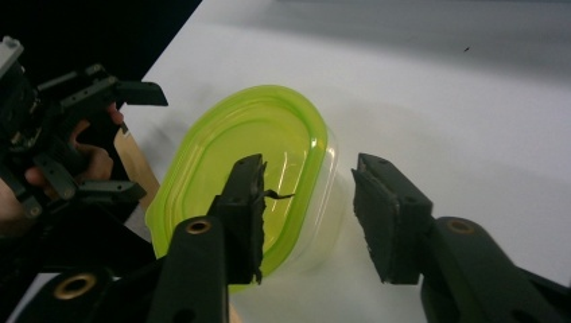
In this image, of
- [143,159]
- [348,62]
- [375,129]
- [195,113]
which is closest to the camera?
[375,129]

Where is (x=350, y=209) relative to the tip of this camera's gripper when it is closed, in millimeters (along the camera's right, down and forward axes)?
(29, 21, 55)

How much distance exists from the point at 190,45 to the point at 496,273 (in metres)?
0.423

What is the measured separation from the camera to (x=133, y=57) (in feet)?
3.319

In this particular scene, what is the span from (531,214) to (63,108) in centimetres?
31.2

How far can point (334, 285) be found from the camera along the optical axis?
0.155m

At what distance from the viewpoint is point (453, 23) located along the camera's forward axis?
0.586 ft

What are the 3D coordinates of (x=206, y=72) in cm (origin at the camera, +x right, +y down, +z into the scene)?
(-9.1, -10.3, 33.9)

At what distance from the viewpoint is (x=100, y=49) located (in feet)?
3.102

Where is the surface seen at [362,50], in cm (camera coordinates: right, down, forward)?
(5.7, -8.1, 21.3)

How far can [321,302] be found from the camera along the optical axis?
0.156 metres

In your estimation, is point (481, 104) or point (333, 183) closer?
point (481, 104)

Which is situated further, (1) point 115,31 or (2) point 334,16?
(1) point 115,31

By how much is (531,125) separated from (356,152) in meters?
0.085

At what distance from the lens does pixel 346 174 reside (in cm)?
17.8

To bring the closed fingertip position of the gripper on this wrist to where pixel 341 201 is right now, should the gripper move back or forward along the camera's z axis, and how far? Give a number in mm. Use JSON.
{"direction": "forward", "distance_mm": 61}

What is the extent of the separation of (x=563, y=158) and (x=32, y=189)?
31.4 centimetres

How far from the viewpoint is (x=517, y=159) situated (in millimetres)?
131

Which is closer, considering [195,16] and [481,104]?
[481,104]

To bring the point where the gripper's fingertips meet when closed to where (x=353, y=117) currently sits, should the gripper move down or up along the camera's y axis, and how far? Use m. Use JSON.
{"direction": "up", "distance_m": 0.035}

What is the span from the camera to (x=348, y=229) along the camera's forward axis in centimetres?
16.4

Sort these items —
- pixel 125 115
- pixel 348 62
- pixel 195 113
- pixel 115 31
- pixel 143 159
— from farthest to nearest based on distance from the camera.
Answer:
pixel 115 31 → pixel 125 115 → pixel 143 159 → pixel 195 113 → pixel 348 62

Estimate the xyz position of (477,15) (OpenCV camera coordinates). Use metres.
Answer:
(0.114, -0.086, 0.171)

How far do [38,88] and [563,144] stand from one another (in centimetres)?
34.6

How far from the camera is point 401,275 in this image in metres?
0.077

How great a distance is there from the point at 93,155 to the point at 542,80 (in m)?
0.331

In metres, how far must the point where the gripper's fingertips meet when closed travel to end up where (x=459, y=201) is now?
0.079
